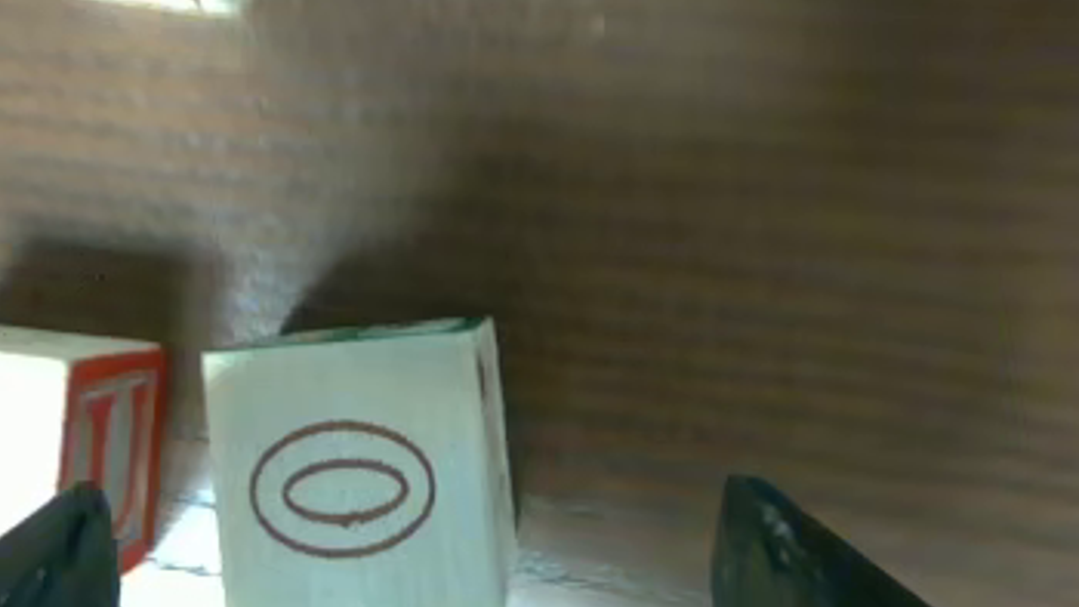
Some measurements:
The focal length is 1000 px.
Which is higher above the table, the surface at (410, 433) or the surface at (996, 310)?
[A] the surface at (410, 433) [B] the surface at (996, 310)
A
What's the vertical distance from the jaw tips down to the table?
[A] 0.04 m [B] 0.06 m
A
